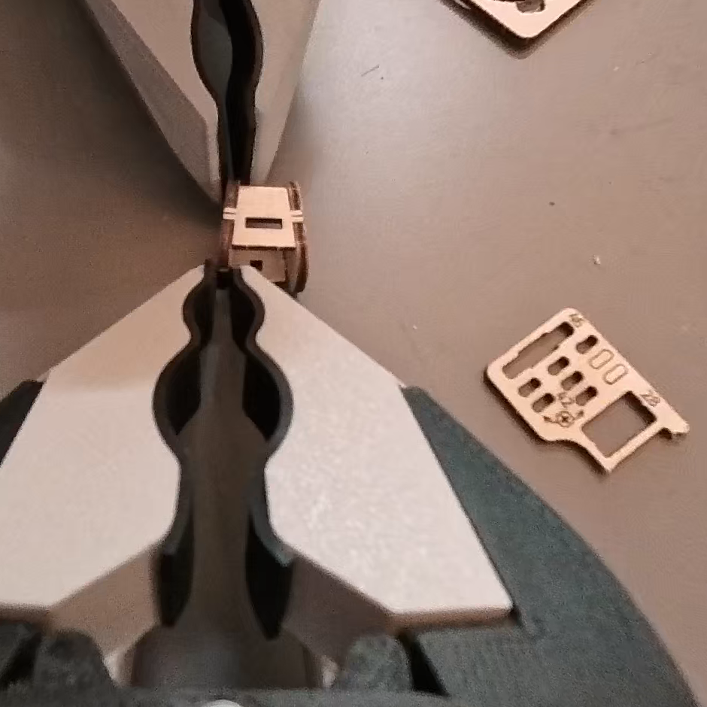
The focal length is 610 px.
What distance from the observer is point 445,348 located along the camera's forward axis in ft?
0.531

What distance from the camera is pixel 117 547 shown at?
66mm

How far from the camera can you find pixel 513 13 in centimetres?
18.6

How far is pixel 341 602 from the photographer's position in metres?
0.070

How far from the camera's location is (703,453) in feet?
0.535
